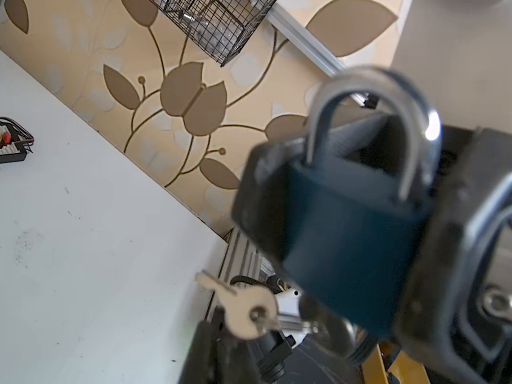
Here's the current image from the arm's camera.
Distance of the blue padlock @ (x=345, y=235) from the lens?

2.2 inches

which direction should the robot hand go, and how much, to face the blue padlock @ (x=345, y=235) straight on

0.8 inches right, 2.0 inches up

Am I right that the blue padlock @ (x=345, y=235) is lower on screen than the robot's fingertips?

no

